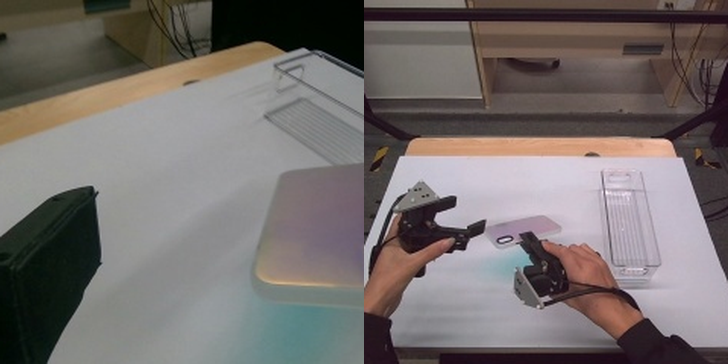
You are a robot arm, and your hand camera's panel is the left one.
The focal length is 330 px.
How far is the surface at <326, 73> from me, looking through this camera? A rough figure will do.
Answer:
22 inches
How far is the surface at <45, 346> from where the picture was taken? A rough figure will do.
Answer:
3 inches
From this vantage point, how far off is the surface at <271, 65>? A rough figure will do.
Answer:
22 inches
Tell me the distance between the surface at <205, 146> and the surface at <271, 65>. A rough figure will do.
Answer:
10 inches
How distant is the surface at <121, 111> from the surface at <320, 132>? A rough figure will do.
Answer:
10 inches
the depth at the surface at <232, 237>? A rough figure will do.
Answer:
12 inches
